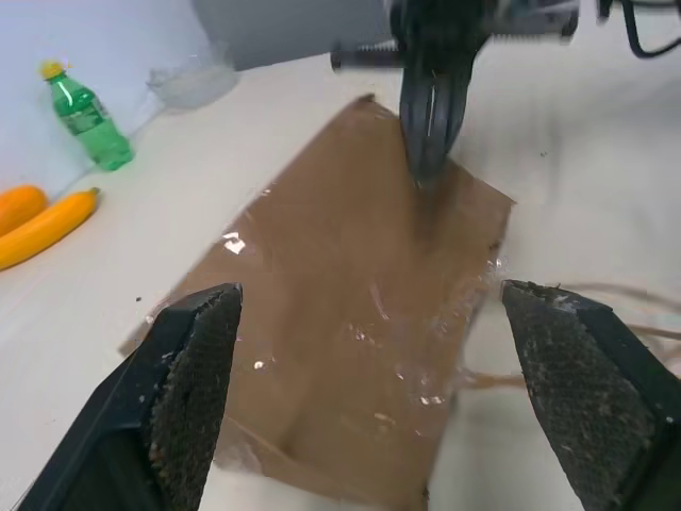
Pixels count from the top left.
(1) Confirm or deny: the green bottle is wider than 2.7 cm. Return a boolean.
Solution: True
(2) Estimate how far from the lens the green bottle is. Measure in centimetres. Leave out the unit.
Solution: 58.7
